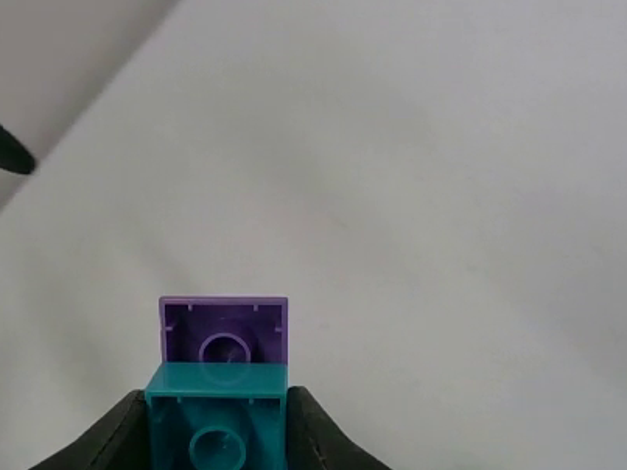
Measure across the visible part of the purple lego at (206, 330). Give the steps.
True span ≈ 3.1 cm
Edge pixels: (162, 330), (287, 330)
Span in pixels = 287 - 162 = 125 px
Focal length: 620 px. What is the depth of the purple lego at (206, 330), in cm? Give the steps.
Distance from the camera = focal length × true span / span in pixels = 620 × 3.1 / 125 = 15.4 cm
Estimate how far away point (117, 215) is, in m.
0.617
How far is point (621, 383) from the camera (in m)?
0.318
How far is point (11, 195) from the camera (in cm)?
78.7
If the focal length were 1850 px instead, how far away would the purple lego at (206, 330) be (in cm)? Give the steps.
Distance from the camera = focal length × true span / span in pixels = 1850 × 3.1 / 125 = 45.9 cm
